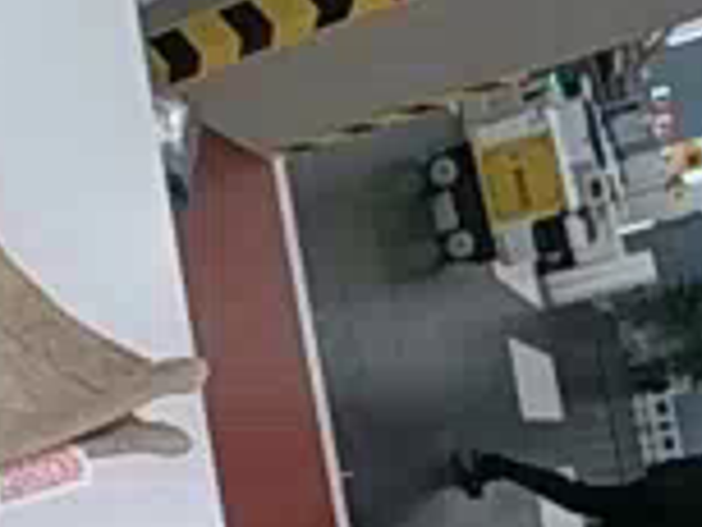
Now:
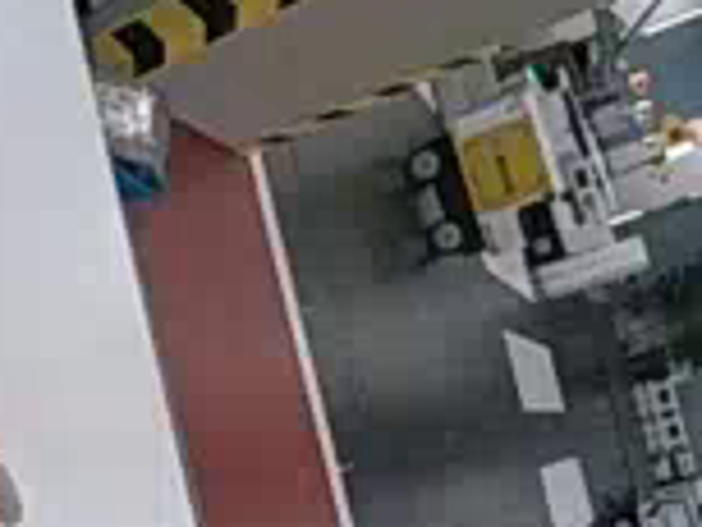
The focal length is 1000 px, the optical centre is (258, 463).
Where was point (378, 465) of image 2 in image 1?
[378, 469]
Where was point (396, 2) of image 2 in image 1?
[431, 29]
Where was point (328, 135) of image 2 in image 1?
[352, 145]
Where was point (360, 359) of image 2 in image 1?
[367, 364]
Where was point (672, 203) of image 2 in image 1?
[684, 216]
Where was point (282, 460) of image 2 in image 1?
[285, 465]
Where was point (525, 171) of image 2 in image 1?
[542, 186]
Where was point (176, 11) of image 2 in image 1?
[214, 24]
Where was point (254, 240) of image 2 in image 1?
[272, 244]
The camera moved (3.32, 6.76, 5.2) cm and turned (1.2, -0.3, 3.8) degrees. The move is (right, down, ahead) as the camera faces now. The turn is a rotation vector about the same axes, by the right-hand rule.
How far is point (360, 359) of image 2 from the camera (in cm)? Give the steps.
Match in image 1: (367, 364)
Lens distortion: small
Corrected for the turn = (367, 364) rotated by (-1.2, 0.3, -3.8) degrees = (366, 378)
Shift in y = 378 - 359 = 19 px
Pixels from centre = 378 - 463 = -85 px
Depth = (focal length × move down - pixels from centre × move ahead) / shift = (1000 × 6.76 - (-85) × 5.2) / 19 = (6760 - (-442)) / 19 = 7202 / 19 = 379.1 cm
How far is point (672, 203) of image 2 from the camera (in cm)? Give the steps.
Match in image 1: (684, 216)
Lens distortion: small
Corrected for the turn = (684, 216) rotated by (-1.2, 0.3, -3.8) degrees = (671, 210)
Shift in y = 210 - 203 = 7 px, too small to triangulate
Estimated depth ≈ 1207.2 cm
